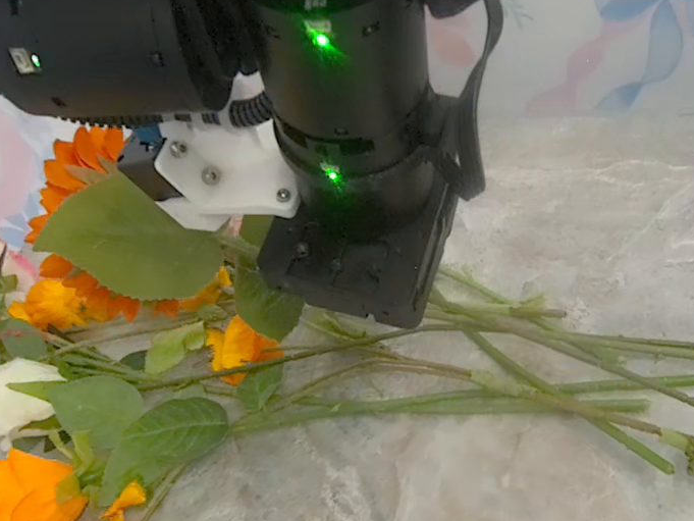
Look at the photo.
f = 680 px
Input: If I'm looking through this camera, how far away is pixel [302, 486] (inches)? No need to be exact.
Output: Roughly 16 inches.
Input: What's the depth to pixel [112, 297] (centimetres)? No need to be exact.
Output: Estimated at 59 centimetres.
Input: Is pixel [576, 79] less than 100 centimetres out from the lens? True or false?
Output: true
